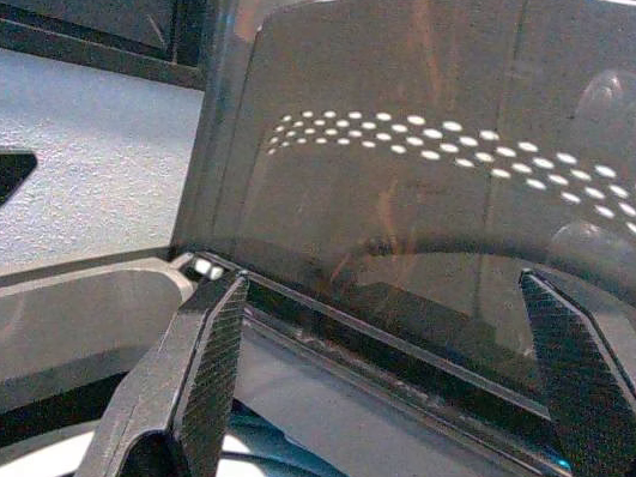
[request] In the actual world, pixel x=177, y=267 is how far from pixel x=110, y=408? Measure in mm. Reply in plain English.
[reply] ~355 millimetres
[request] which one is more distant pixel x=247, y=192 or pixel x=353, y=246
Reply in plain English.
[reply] Pixel x=247, y=192 is farther.
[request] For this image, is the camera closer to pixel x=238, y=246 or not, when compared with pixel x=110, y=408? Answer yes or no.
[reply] no
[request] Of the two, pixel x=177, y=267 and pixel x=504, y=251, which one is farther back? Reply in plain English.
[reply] Probably pixel x=177, y=267.
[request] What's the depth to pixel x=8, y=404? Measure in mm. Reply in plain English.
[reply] About 349 millimetres.
